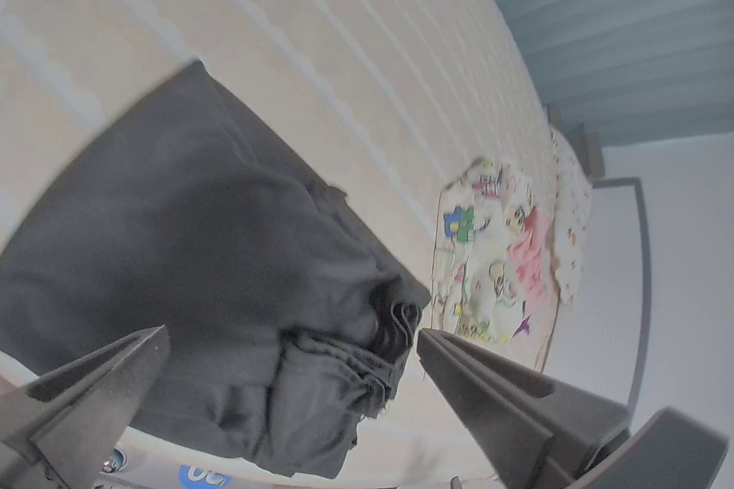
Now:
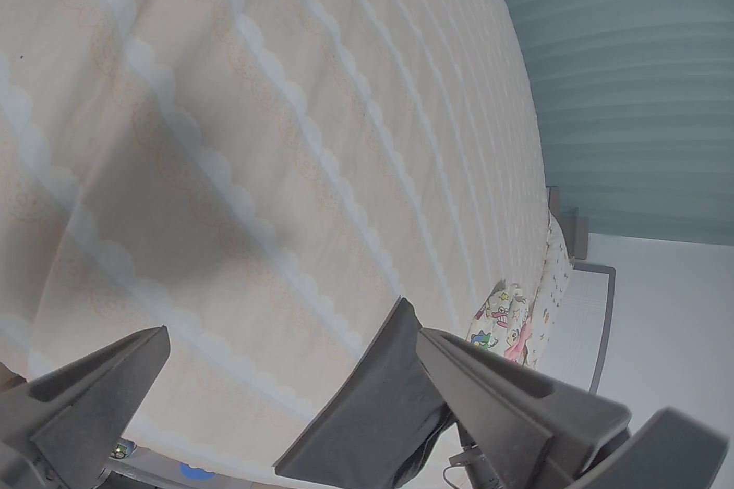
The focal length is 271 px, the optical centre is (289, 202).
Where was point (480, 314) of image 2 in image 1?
[452, 185]
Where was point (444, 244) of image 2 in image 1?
[300, 30]
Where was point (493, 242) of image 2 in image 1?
[443, 89]
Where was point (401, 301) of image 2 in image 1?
[195, 71]
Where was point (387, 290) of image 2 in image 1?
[154, 48]
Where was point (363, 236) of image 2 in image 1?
out of view
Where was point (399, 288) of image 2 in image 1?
[187, 52]
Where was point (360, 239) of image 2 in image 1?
out of view
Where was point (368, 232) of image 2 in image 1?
out of view
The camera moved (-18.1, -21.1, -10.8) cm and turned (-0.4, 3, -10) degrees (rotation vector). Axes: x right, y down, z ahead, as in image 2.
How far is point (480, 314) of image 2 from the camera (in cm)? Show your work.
Same point in image 1: (452, 185)
Lens distortion: too large to triangulate
Depth ≈ 44.9 cm
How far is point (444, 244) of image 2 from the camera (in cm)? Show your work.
Same point in image 1: (300, 30)
Lens distortion: too large to triangulate
Depth ≈ 33.0 cm
